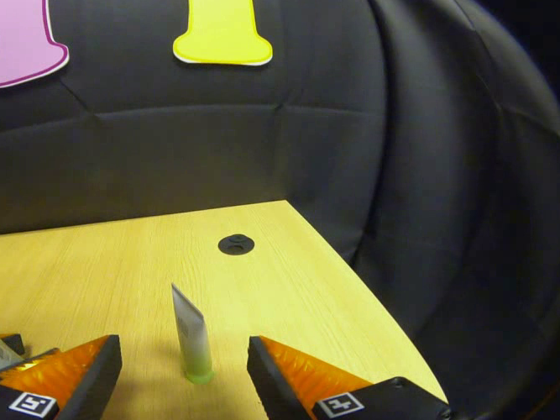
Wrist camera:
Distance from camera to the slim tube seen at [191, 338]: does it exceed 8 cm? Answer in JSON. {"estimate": true}
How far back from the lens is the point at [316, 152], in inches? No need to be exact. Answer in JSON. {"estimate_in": 21}
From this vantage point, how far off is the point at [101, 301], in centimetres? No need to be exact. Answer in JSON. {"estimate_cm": 25}
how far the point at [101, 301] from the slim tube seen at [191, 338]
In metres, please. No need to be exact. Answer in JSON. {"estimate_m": 0.19}
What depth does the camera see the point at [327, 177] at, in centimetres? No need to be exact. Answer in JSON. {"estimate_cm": 56}
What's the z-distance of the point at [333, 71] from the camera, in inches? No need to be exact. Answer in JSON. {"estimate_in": 18}
